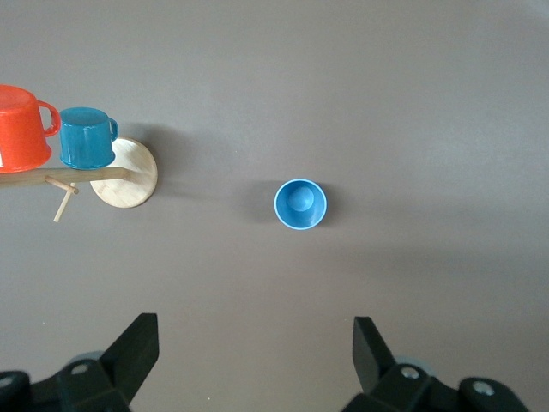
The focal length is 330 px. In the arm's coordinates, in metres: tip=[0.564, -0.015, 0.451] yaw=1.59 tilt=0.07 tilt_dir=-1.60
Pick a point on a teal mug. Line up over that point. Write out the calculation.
Teal mug: pixel (88, 133)
Spot straight below the gripper: (287, 226)
Gap right in the image ≈ -0.276 m
Gap up in the image ≈ 0.149 m
Image right, in the arm's axes = (cos(yaw), sin(yaw)) = (cos(1.59), sin(1.59)) = (-0.019, 1.000)
Image up, in the arm's axes = (-sin(yaw), cos(yaw)) = (-1.000, -0.019)
Move = gap right × image right + gap up × image up = -0.276 × (-0.019, 1.000) + 0.149 × (-1.000, -0.019) = (-0.144, -0.279) m
Goal = tip + move = (0.564, -0.015) + (-0.144, -0.279) = (0.420, -0.294) m
Length of the move = √((-0.144)² + (-0.279)²) = 0.314 m
Lined up already (within 0.02 m)? 0.314 ≥ 0.02, so no
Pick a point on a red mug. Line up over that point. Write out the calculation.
Red mug: pixel (26, 150)
Spot straight below the gripper: (287, 226)
Gap right in the image ≈ -0.274 m
Gap up in the image ≈ 0.115 m
Image right, in the arm's axes = (cos(yaw), sin(yaw)) = (cos(1.59), sin(1.59)) = (-0.019, 1.000)
Image up, in the arm's axes = (-sin(yaw), cos(yaw)) = (-1.000, -0.019)
Move = gap right × image right + gap up × image up = -0.274 × (-0.019, 1.000) + 0.115 × (-1.000, -0.019) = (-0.110, -0.276) m
Goal = tip + move = (0.564, -0.015) + (-0.110, -0.276) = (0.454, -0.291) m
Length of the move = √((-0.110)² + (-0.276)²) = 0.297 m
Lined up already (within 0.02 m)? 0.297 ≥ 0.02, so no
